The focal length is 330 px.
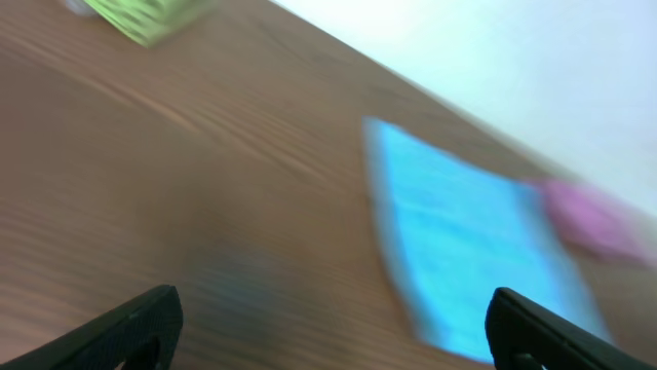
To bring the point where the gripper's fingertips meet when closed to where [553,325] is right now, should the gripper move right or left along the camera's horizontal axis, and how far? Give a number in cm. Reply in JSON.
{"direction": "right", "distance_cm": 4.8}

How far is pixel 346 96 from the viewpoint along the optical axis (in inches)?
18.36

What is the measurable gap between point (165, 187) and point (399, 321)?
22.0cm

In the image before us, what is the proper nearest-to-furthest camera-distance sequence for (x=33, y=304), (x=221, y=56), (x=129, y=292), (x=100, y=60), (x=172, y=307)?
(x=172, y=307) → (x=33, y=304) → (x=129, y=292) → (x=100, y=60) → (x=221, y=56)

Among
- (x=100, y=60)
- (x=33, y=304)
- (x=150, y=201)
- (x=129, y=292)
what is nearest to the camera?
(x=33, y=304)

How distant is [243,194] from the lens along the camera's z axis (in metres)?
0.272

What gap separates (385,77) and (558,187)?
17.82 inches

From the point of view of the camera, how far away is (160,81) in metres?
0.290

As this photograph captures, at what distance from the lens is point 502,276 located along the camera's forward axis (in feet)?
1.403

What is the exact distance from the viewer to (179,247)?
21.9 centimetres

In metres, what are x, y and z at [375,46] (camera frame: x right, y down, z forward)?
(0.080, -0.253, 0.602)

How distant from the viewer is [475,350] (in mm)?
322

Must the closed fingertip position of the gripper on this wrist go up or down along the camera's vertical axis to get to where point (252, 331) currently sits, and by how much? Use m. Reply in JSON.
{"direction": "down", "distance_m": 0.060}

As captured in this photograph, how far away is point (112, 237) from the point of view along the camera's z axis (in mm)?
199

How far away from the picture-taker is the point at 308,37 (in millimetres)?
505

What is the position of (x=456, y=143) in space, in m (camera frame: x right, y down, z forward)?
(0.227, -0.078, 0.603)

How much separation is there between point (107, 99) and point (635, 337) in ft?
2.697

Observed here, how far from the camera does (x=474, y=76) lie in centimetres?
64.3

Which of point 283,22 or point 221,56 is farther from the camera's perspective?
point 283,22

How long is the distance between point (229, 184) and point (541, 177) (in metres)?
0.712

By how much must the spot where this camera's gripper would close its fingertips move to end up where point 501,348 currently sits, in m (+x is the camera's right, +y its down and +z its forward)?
(0.046, 0.009, -0.008)

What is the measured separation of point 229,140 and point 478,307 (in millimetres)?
314

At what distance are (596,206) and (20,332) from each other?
3.629ft

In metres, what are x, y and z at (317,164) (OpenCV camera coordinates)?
(-0.014, -0.022, 0.346)

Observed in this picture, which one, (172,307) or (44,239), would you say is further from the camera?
(44,239)

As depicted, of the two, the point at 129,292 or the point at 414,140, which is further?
the point at 414,140

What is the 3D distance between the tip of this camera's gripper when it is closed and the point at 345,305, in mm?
183
